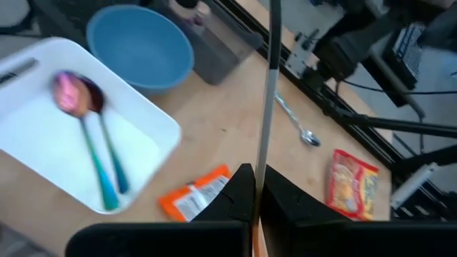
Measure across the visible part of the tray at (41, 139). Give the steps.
Physical size ≈ 15.4 cm
Opposite edges: (35, 171), (112, 72)
Size in pixels = √((112 - 35)² + (171 - 72)²) = 125 px
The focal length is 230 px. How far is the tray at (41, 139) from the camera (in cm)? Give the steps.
Distance = focal length × physical size / size in pixels = 230 × 15.4 / 125 = 28.3 cm
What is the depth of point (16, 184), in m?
0.270
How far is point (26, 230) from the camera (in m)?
0.259
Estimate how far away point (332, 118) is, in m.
0.616
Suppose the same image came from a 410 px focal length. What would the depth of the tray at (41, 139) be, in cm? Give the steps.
Distance = focal length × physical size / size in pixels = 410 × 15.4 / 125 = 50.5 cm
